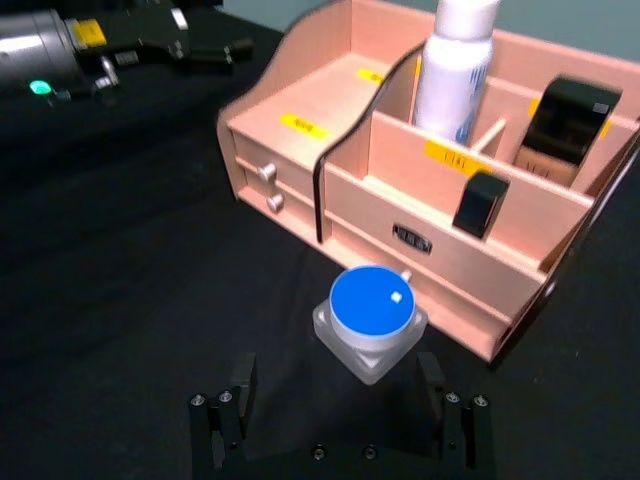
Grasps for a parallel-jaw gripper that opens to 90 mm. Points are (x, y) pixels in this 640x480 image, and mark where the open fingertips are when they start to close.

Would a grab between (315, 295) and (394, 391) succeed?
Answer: Yes

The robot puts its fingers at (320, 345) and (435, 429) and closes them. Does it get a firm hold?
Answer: No

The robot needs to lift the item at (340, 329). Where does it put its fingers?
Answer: [[326, 293], [412, 365]]

